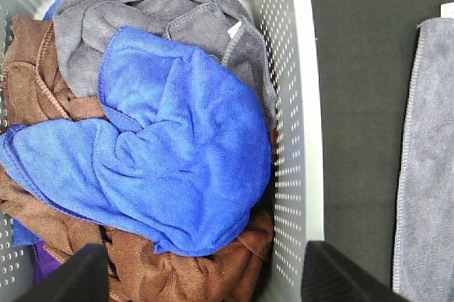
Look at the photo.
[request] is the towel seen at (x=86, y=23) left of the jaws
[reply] Yes.
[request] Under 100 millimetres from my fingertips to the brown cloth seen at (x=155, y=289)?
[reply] No.
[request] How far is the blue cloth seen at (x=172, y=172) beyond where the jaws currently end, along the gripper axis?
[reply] 8.4 inches.
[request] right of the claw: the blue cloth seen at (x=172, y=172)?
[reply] No.
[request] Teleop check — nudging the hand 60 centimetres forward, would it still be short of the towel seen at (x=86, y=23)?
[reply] No.
